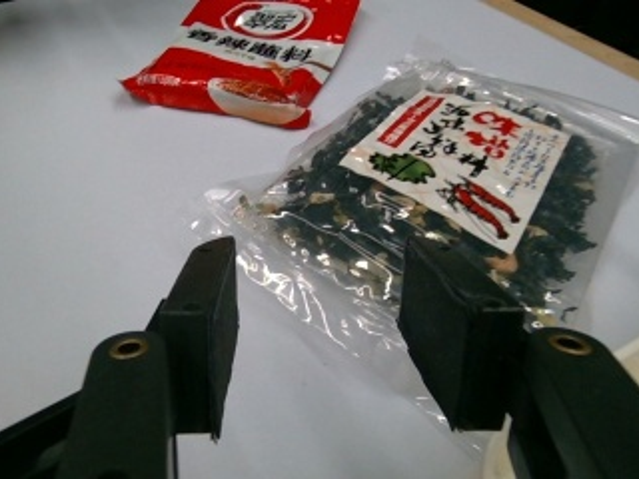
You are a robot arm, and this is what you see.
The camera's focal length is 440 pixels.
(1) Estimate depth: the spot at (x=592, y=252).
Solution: 233mm
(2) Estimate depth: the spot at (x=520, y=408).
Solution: 72mm
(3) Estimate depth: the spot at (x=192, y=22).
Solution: 392mm
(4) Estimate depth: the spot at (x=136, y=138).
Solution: 295mm
